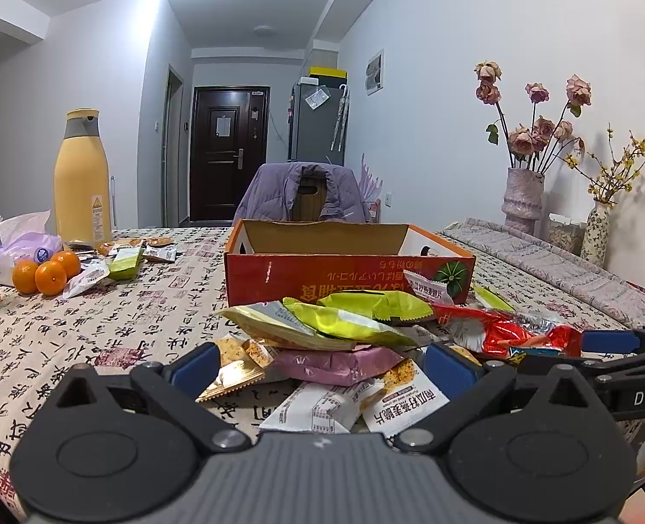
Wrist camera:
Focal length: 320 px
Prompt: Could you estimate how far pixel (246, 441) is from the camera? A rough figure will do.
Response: 2 inches.

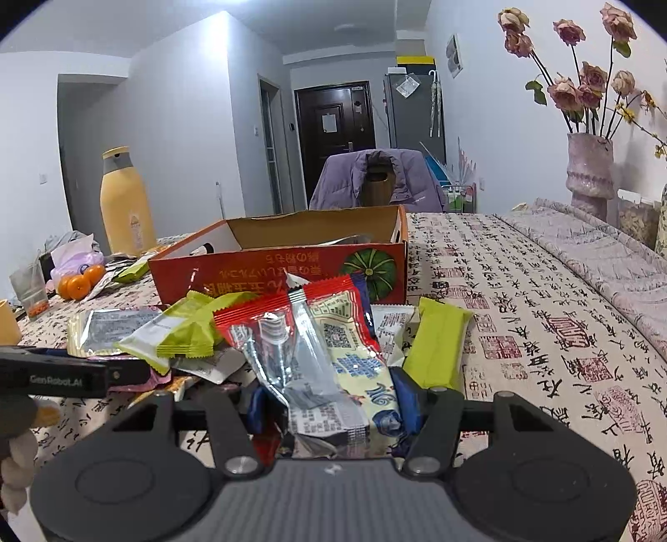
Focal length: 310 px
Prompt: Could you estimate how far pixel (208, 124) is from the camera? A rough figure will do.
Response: 97 inches.

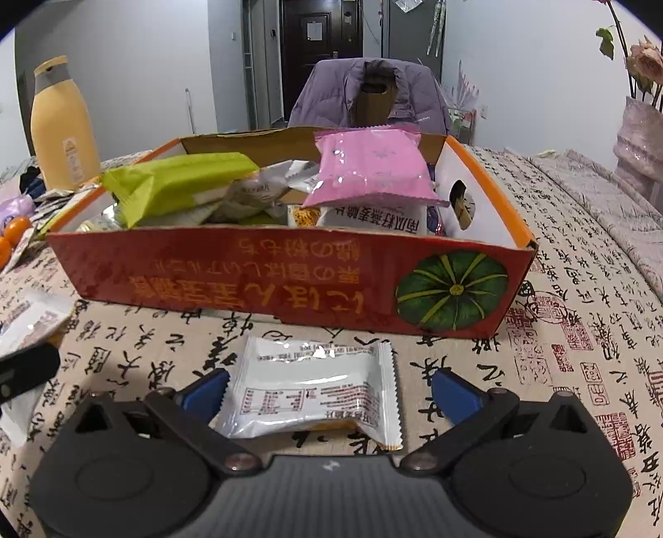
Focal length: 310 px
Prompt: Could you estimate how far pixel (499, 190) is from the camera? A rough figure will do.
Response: 7 inches.

